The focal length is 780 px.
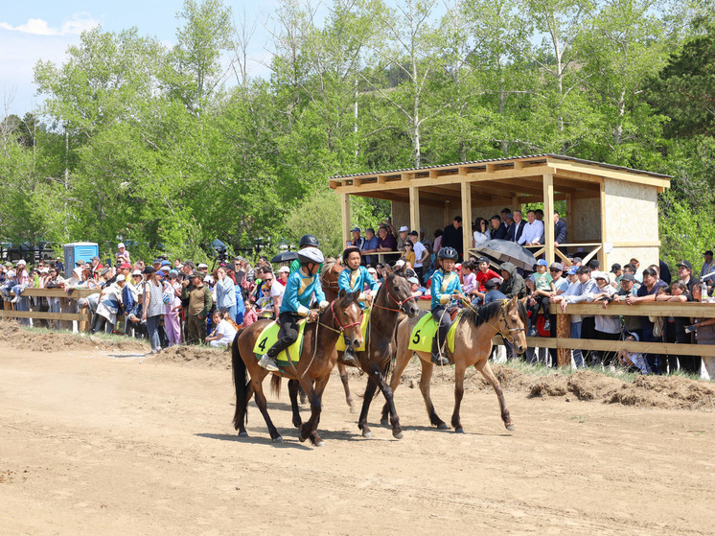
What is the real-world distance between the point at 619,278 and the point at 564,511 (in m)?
8.22

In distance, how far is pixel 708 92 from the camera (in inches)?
919

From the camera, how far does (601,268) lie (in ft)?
58.6

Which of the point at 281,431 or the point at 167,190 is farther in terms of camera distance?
the point at 167,190

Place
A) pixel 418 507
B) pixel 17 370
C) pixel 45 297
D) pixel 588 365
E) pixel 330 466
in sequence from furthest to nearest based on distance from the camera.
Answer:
pixel 45 297 > pixel 17 370 > pixel 588 365 > pixel 330 466 > pixel 418 507

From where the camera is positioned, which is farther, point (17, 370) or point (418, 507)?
point (17, 370)

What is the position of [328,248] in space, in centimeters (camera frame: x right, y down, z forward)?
(-107, -70, 2866)

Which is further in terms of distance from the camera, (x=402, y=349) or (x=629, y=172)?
(x=629, y=172)

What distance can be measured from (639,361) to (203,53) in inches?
1613

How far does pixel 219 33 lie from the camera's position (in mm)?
48031

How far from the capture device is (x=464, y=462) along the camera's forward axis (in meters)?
8.51

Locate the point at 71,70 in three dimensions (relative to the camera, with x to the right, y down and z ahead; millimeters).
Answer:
(-18789, -12967, 51281)

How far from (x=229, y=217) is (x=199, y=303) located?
25646 millimetres

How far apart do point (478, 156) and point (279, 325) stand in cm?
3053

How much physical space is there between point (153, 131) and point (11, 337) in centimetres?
2858

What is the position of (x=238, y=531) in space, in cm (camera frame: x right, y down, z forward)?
(-95, 210, 621)

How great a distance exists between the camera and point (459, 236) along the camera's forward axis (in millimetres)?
18938

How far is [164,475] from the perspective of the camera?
7926mm

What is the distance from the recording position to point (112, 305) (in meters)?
20.8

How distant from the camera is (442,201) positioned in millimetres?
23469

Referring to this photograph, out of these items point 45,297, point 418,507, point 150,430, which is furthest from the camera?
point 45,297

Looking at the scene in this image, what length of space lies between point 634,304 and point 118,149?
36.5m

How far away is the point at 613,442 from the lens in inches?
368
